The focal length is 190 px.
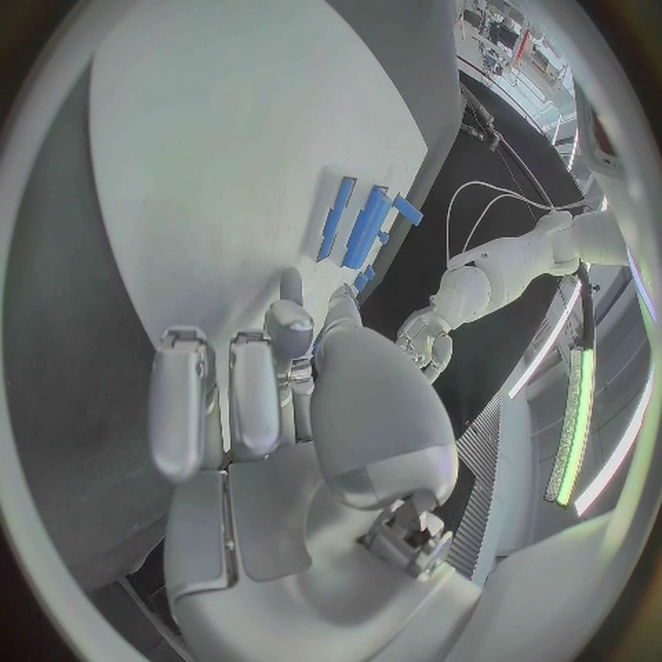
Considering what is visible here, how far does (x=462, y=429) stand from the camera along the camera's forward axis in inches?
38.03

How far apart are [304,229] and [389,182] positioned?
0.135 meters

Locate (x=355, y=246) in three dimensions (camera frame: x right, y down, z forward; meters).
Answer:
(0.028, -0.060, 0.159)

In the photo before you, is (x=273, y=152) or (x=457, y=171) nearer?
(x=273, y=152)

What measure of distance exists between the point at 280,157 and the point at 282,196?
18 mm

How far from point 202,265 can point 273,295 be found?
0.228ft

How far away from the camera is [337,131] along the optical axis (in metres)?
0.083

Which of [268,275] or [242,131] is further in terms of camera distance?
[268,275]

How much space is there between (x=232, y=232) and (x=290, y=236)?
4.3 centimetres

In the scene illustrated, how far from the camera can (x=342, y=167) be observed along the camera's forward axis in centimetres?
10.6

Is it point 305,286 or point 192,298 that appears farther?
point 305,286

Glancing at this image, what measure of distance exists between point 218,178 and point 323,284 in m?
0.161

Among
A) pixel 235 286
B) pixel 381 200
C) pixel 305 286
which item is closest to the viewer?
pixel 235 286

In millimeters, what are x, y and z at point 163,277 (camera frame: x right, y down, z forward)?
(-65, -17, 57)

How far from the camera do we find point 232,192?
0.206ft

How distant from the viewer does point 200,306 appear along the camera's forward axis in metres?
0.084

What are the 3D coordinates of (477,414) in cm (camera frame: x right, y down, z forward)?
(100.9, 44.2, 92.8)

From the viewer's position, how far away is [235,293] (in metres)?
0.101

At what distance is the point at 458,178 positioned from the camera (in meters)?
0.487

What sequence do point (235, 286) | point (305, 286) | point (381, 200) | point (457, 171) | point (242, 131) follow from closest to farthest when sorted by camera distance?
1. point (242, 131)
2. point (235, 286)
3. point (381, 200)
4. point (305, 286)
5. point (457, 171)

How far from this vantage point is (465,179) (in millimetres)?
478

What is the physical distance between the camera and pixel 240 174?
0.061 m

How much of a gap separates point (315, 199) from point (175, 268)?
0.085 metres
